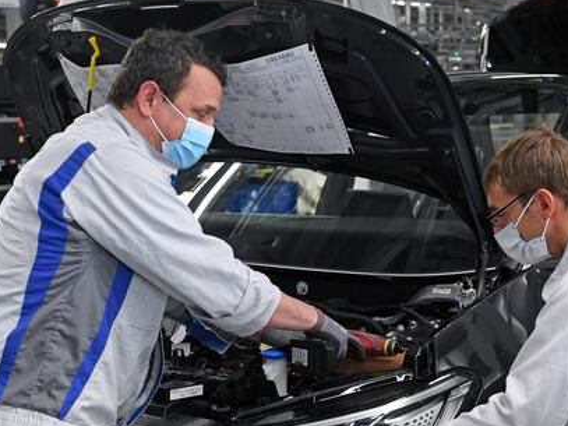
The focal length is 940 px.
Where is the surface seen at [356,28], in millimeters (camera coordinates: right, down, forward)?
(180, -455, 2337)

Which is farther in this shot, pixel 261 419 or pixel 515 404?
pixel 261 419

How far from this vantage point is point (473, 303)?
8.02 ft

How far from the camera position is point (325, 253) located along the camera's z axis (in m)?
3.29

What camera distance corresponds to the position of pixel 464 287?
291 centimetres

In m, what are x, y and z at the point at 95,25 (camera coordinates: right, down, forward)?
(-0.52, -0.52, 2.68)

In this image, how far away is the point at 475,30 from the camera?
12.6 m

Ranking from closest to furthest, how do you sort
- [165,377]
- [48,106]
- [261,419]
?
[261,419] → [165,377] → [48,106]

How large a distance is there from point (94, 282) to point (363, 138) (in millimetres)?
991

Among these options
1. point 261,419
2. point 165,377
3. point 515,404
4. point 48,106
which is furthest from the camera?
point 48,106

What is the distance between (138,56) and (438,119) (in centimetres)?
82

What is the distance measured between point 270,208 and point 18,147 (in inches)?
133

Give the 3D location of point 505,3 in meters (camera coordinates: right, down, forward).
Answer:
(3.40, -3.21, 14.32)

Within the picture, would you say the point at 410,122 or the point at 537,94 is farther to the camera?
the point at 537,94

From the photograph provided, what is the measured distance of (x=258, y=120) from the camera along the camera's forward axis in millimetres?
2763

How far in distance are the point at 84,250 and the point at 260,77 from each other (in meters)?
0.82

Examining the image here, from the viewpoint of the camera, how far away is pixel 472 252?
3116 mm

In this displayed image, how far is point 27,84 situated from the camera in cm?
310

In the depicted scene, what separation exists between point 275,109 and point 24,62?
2.81 feet

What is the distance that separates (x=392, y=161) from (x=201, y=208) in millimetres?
1175

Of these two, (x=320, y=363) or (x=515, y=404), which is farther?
(x=320, y=363)

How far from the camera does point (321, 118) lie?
2.65 meters

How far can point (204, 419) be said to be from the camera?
2.30m
